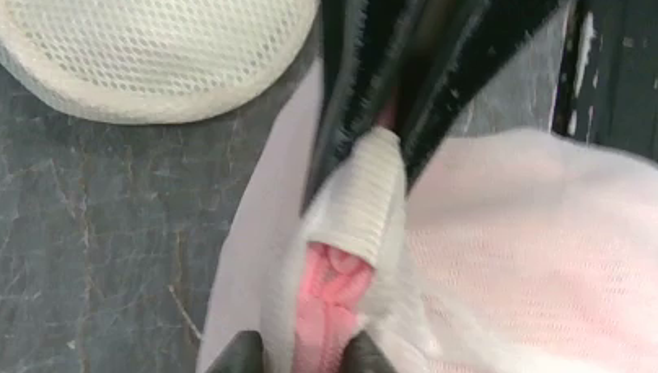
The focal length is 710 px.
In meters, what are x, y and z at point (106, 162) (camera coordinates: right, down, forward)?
(-0.117, -0.012, 0.368)

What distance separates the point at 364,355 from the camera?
121mm

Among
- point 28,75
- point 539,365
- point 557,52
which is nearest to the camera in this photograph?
point 539,365

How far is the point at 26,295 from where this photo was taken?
13.69 inches

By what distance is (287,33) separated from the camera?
0.348m

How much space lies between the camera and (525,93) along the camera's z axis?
0.368 metres

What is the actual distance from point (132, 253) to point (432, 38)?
0.263m

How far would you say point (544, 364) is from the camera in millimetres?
174

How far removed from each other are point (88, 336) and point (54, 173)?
8.9cm

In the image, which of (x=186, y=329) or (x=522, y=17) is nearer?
(x=522, y=17)

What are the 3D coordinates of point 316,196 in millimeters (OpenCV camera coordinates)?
(-3, 2, 142)

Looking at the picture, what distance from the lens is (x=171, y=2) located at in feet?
1.081

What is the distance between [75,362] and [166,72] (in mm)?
148

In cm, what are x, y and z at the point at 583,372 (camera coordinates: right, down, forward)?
(6.5, 4.7, 17.6)

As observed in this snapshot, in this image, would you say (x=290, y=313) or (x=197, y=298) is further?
(x=197, y=298)

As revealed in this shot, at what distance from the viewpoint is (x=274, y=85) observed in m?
0.376

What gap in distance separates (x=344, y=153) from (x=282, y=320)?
34mm

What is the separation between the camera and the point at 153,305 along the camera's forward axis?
34.3cm

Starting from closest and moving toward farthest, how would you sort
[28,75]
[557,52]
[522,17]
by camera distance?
[522,17], [28,75], [557,52]

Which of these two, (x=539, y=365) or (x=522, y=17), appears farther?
(x=539, y=365)

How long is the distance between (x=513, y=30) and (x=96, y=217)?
11.24 inches

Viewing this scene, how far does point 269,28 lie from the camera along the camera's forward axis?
0.344m
